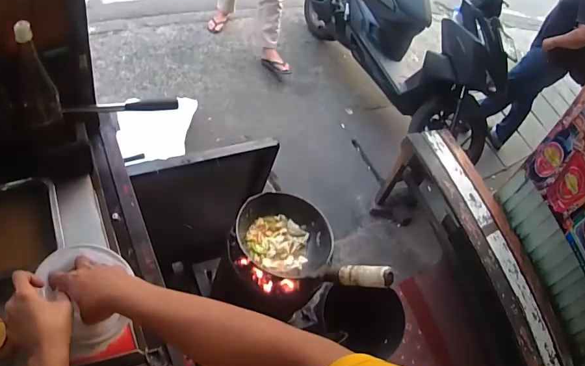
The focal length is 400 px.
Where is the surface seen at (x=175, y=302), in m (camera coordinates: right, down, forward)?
(-0.114, 0.123, 0.382)

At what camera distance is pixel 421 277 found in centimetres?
175.2

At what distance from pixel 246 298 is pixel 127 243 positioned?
0.399 meters

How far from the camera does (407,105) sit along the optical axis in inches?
87.55

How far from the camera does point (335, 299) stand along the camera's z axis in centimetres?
250.6

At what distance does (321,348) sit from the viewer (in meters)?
0.333

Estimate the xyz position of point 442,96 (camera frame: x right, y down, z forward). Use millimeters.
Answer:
(852, -453, 2072)

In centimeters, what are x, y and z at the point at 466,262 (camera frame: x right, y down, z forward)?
(87.8, 38.8, 181.4)

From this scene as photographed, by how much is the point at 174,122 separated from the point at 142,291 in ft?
4.830

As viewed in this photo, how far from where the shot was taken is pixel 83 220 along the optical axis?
0.604m

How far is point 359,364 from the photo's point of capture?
307 mm

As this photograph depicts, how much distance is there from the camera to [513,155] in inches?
98.69

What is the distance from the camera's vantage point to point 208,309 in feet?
1.222

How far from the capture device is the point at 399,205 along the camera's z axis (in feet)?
6.500
